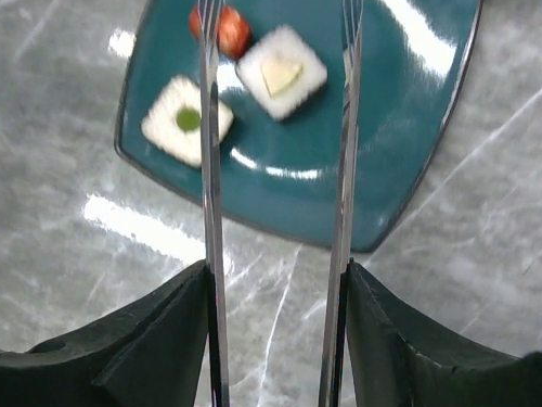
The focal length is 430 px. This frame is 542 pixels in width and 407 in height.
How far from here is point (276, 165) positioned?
0.257 metres

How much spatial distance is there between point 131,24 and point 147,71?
0.141 feet

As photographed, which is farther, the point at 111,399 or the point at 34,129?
the point at 34,129

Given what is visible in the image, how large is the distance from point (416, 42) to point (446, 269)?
0.138 m

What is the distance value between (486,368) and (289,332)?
0.804ft

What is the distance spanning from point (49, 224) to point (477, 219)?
0.278 metres

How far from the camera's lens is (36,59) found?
28.6 centimetres

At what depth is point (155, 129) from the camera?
23.9cm

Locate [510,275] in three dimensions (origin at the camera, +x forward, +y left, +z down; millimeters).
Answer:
(259, -151, 45)

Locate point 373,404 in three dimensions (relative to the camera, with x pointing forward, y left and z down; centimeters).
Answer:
(9.0, -2.2, 4.4)

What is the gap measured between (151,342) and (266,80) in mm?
179

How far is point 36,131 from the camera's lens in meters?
0.288

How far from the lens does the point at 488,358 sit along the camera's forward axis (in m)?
0.061

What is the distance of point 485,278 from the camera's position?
0.261 m

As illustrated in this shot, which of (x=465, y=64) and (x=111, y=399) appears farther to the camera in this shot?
(x=465, y=64)

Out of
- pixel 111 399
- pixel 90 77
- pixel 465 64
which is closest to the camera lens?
pixel 111 399

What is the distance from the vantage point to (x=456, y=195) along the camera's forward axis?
10.27 inches

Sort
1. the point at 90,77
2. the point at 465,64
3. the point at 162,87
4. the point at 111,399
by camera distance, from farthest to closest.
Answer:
the point at 90,77 → the point at 162,87 → the point at 465,64 → the point at 111,399

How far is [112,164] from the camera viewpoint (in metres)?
0.283

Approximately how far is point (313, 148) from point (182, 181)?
81 millimetres

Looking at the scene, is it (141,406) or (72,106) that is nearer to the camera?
(141,406)

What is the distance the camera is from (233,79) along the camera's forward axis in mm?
260

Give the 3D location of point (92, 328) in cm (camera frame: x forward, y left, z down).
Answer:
(9.0, 3.7, 2.6)
